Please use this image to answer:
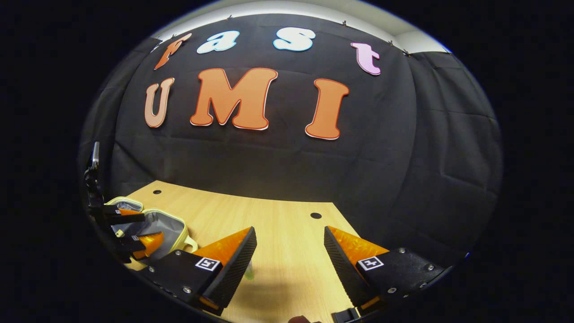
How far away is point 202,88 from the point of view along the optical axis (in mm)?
502

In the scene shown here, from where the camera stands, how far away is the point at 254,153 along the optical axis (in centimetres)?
62.9

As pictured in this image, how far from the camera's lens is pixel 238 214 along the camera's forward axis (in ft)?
1.87

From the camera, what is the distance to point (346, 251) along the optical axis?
91 mm

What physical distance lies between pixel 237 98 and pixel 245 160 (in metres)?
0.32

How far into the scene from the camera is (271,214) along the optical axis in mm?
611

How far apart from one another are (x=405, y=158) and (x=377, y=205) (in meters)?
0.37

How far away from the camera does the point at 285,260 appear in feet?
1.17

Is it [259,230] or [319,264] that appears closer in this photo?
[319,264]

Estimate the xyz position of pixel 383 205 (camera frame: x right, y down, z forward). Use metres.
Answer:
(0.604, 0.293, 0.747)

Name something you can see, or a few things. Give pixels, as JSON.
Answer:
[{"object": "suitcase", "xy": [172, 220]}]

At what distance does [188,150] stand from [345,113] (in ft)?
2.56

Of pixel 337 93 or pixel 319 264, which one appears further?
pixel 337 93

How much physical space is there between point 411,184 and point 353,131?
0.51 meters

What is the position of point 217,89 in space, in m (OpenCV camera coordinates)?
(-0.326, -0.397, 0.513)

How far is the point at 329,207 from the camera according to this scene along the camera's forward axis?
73.9 centimetres

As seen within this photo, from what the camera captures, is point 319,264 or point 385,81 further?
point 385,81

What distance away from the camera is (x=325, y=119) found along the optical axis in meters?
0.59
